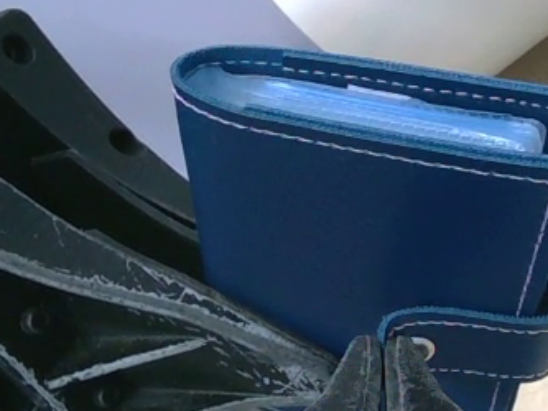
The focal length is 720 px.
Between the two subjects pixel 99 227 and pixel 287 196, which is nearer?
pixel 287 196

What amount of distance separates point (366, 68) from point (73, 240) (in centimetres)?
8.1

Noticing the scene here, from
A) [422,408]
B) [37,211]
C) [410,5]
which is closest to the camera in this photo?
[422,408]

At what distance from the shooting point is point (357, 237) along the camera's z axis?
0.138 m

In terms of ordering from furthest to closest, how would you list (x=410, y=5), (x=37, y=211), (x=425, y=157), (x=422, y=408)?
(x=410, y=5) → (x=37, y=211) → (x=425, y=157) → (x=422, y=408)

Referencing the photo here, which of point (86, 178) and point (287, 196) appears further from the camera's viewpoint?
point (86, 178)

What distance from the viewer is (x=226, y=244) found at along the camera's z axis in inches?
6.13

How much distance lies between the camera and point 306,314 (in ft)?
0.529

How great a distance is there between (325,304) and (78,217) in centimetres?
7.4

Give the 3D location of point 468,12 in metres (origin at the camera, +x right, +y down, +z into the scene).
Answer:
(0.113, -0.113, 0.416)

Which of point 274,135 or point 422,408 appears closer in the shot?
point 422,408

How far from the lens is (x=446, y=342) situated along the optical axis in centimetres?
14.2

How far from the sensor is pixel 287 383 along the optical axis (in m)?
0.172

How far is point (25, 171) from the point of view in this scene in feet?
0.635

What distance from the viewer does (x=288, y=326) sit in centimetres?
16.7

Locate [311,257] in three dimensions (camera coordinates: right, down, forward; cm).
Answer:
(0.8, 1.1, 14.8)

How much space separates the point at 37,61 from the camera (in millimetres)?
190

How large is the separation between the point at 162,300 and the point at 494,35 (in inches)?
13.22

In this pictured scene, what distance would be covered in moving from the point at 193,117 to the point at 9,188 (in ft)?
0.197

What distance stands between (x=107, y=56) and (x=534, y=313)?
0.634m

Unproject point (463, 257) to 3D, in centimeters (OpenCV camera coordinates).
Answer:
(3.6, 1.0, 13.1)

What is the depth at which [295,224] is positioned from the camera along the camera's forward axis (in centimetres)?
14.3

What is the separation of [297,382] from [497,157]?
0.261 feet
